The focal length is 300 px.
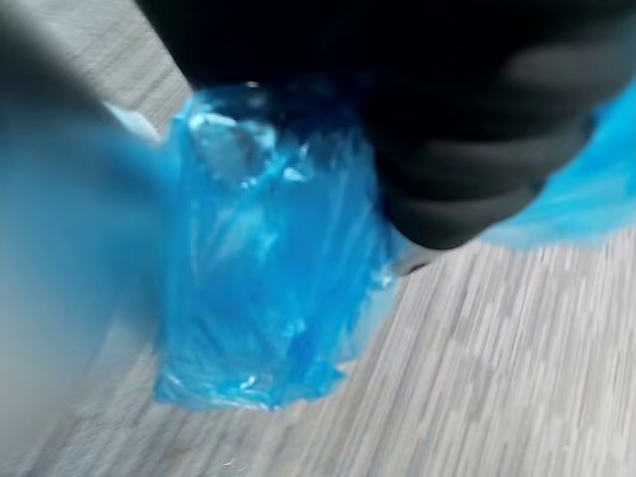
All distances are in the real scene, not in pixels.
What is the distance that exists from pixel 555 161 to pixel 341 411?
2.541 feet

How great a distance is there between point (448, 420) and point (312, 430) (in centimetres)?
47.4

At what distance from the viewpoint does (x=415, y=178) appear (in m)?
0.063

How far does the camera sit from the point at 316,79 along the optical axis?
66 mm

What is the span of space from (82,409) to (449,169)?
0.636m

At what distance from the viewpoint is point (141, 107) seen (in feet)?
1.775

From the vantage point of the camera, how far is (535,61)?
0.138ft

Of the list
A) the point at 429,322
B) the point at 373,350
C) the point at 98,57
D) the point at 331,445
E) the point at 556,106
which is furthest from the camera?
the point at 429,322

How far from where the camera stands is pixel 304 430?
66.0cm

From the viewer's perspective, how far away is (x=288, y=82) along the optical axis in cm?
6.8

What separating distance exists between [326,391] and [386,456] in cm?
83.7

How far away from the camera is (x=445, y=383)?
91.6 cm

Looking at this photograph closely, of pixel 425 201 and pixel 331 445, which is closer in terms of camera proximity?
pixel 425 201

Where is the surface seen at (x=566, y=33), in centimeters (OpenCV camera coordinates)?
(3.1, -2.8, 3.9)

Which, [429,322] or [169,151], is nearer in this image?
[169,151]

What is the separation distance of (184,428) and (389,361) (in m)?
0.498

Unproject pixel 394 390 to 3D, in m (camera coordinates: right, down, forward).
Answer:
(0.173, 0.378, 0.809)

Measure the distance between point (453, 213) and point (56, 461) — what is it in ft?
2.183

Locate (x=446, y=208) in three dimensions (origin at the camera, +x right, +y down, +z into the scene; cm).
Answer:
(2.6, -0.9, 6.7)

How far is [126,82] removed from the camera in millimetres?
532

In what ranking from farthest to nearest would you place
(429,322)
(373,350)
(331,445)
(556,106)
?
(429,322)
(373,350)
(331,445)
(556,106)

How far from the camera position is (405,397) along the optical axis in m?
0.829
